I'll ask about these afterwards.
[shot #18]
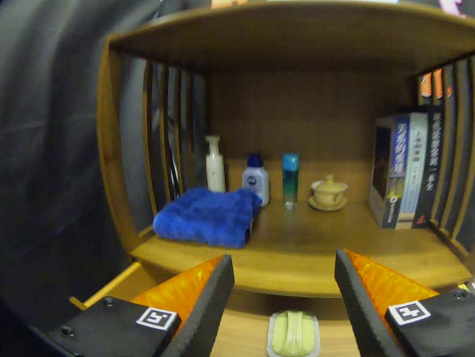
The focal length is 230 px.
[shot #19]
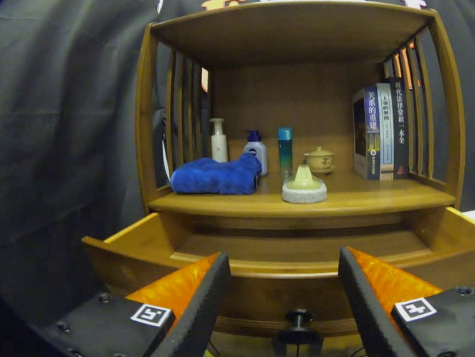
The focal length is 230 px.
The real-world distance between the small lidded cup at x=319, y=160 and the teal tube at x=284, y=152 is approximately 10 cm.
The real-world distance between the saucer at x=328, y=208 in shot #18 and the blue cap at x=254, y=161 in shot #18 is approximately 21 cm.
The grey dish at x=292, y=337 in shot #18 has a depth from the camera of 25 cm.
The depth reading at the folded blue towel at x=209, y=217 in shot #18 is 39 cm.
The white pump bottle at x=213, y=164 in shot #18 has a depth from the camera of 58 cm.
